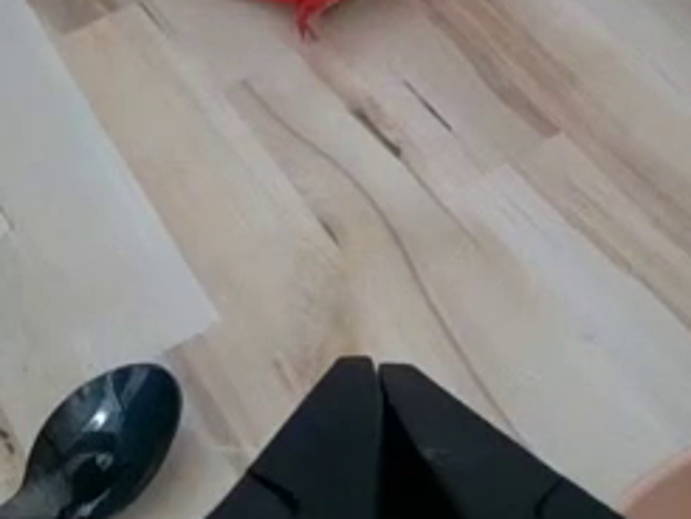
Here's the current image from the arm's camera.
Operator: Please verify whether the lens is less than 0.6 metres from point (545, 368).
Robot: Yes
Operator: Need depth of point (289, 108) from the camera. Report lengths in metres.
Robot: Its depth is about 0.327 metres.
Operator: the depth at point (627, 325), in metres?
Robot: Depth: 0.274 metres.
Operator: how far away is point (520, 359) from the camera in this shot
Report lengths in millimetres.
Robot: Roughly 270 millimetres from the viewpoint.
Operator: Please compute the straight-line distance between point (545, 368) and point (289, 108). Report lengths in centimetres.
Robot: 13.0 centimetres or so.
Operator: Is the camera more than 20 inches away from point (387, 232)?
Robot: No
